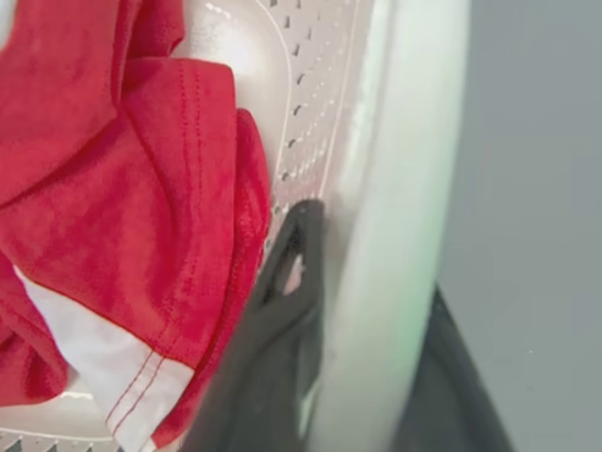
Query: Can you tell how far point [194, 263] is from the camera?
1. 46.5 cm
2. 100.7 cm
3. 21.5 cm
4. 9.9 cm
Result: 3
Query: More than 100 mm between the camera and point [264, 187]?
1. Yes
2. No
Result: 1
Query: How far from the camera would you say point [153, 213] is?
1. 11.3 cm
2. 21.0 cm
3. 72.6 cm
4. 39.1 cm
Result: 2
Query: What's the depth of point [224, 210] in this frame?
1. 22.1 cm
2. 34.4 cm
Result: 1
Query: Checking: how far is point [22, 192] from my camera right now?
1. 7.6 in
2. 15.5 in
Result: 1
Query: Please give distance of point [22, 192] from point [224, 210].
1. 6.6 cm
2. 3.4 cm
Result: 1
